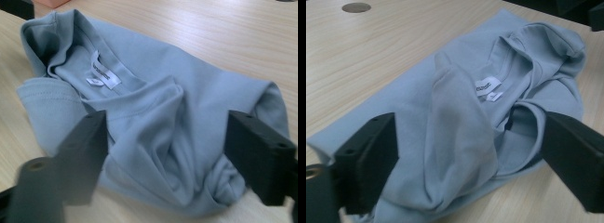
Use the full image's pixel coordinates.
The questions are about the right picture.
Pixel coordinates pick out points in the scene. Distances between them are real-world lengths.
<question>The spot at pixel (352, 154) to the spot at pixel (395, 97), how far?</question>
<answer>12.3 centimetres.</answer>
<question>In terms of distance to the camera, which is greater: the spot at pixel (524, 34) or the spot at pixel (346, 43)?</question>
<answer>The spot at pixel (346, 43).</answer>
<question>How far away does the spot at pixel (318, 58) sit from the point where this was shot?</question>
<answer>23.6 centimetres.</answer>
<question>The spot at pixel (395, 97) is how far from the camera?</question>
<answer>18.1 centimetres.</answer>
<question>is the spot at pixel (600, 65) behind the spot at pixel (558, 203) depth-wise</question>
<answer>Yes.</answer>
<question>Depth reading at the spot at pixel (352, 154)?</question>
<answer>6.2 centimetres.</answer>
